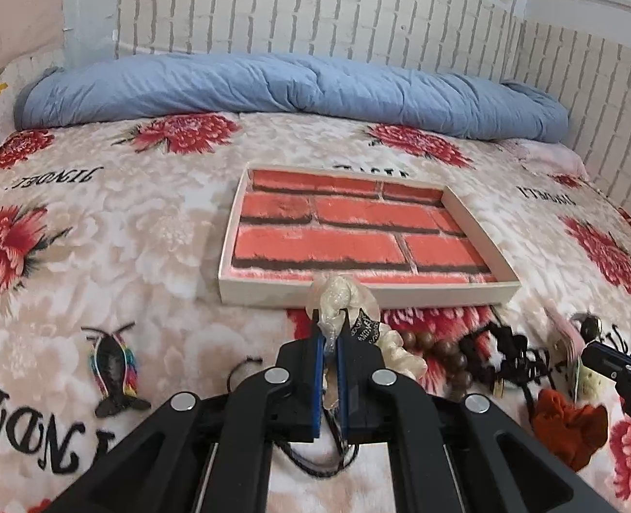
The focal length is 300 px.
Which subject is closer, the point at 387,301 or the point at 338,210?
the point at 387,301

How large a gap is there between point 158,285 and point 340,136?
53.8 centimetres

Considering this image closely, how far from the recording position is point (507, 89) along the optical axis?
2.698 ft

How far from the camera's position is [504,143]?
846mm

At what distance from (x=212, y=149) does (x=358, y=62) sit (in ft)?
2.112

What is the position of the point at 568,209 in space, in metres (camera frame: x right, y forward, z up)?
(0.682, 0.590, 0.120)

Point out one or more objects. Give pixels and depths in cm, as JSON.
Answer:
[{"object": "cream scrunchie", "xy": [337, 302], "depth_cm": 12.6}, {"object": "floral blanket", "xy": [87, 237], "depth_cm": 30.1}, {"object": "fish-shaped charm", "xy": [114, 375], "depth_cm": 17.7}]

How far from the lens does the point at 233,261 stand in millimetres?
307

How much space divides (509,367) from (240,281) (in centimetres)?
24.9

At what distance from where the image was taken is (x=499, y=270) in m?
0.338

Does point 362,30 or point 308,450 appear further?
point 362,30

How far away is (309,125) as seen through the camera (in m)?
0.687

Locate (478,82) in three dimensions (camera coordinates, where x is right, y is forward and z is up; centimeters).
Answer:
(58.2, 83.1, 62.5)

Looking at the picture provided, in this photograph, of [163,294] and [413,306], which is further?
[413,306]

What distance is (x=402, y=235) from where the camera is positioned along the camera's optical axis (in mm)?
388

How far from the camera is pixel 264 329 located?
25.8 cm

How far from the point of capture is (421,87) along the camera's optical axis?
792 millimetres

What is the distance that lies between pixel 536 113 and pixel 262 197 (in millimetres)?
1025
